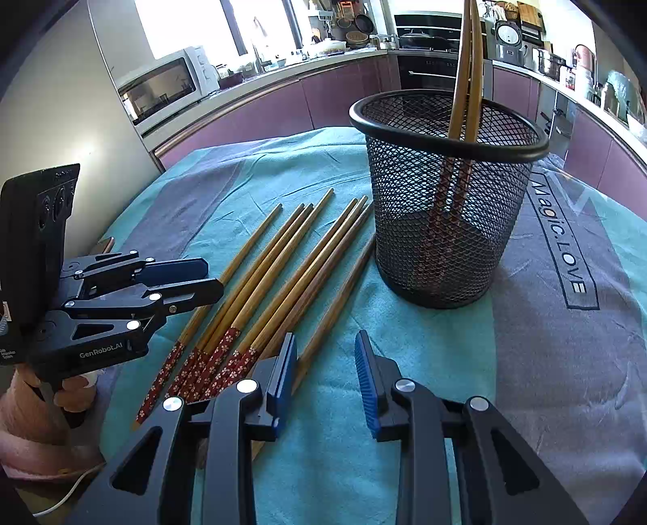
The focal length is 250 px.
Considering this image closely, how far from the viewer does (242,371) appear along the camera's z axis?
0.413 feet

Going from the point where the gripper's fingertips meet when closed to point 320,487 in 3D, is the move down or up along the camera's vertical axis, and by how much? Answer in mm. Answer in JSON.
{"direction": "down", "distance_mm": 61}

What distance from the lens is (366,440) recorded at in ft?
0.32

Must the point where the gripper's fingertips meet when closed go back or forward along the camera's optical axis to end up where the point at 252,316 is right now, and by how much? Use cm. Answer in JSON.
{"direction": "forward", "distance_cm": 2.1}

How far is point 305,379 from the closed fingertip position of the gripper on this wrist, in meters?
0.02

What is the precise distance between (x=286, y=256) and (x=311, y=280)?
2.9cm

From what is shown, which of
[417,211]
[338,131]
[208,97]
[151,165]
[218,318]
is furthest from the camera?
[208,97]

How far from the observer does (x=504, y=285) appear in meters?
0.13

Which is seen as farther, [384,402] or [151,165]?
[151,165]

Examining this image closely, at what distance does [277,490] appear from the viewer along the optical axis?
8.6 cm

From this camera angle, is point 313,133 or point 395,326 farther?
point 313,133

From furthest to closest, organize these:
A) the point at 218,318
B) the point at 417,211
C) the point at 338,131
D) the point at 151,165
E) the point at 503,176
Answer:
the point at 151,165 > the point at 338,131 > the point at 218,318 > the point at 417,211 > the point at 503,176

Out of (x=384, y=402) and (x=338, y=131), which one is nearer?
(x=384, y=402)

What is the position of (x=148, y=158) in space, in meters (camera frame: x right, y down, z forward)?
(-0.399, -0.272, 0.401)

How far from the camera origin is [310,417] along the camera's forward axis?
10.9cm

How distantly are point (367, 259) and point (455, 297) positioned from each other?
0.06m

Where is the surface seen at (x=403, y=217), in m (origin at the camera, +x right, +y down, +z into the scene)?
(0.033, -0.026, 0.100)

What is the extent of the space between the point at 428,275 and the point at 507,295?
2.44 inches

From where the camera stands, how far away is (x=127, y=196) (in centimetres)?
38.5

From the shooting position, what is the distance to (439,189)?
0.08 meters

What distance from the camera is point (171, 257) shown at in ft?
0.69

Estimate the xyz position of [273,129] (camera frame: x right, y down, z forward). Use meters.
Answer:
(-0.202, -0.578, 0.819)

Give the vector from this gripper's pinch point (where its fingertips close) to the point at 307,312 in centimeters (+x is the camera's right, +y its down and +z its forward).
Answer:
(-1.2, -1.7, 1.7)

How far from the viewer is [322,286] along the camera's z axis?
0.506ft

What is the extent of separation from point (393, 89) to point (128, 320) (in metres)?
2.44

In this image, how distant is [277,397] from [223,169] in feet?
1.00

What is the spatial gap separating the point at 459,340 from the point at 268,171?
9.96 inches
